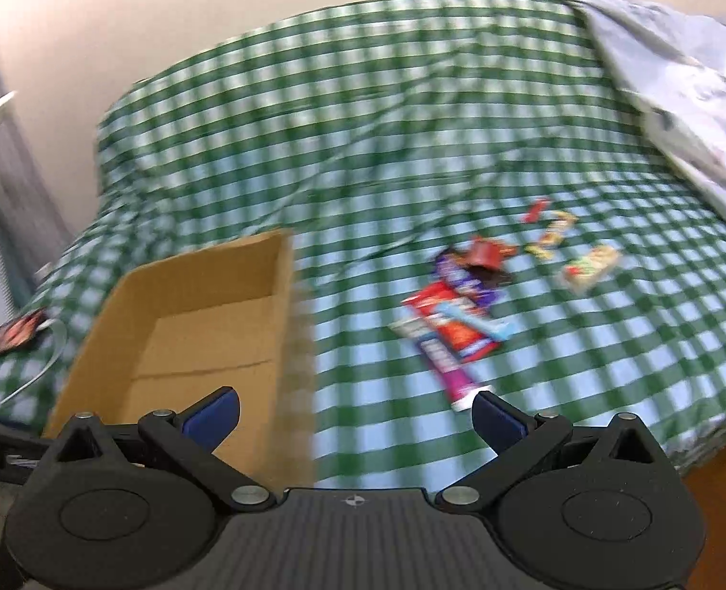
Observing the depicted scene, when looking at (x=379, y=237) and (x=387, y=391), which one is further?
(x=379, y=237)

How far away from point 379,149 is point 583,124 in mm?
489

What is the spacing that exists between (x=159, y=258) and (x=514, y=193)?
73.1 centimetres

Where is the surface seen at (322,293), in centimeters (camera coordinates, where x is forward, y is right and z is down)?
(54.7, -6.3, -0.3)

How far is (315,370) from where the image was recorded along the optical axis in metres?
0.43

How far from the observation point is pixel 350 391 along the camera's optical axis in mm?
396

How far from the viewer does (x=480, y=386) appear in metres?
0.36

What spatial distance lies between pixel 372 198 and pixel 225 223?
31.4 cm

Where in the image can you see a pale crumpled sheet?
[669,83]

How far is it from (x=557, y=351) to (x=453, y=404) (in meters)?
0.14

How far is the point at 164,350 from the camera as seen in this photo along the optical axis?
1.531 feet

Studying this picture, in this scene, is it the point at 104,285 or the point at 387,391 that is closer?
the point at 387,391

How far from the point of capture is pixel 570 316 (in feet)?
1.33

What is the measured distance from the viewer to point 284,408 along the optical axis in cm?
28.5

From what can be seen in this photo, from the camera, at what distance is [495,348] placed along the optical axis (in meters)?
0.40

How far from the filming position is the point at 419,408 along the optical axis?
362 millimetres

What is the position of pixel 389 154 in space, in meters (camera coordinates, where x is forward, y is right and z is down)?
(0.625, 0.049, -0.260)

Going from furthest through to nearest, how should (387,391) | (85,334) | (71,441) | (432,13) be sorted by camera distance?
(432,13), (85,334), (387,391), (71,441)
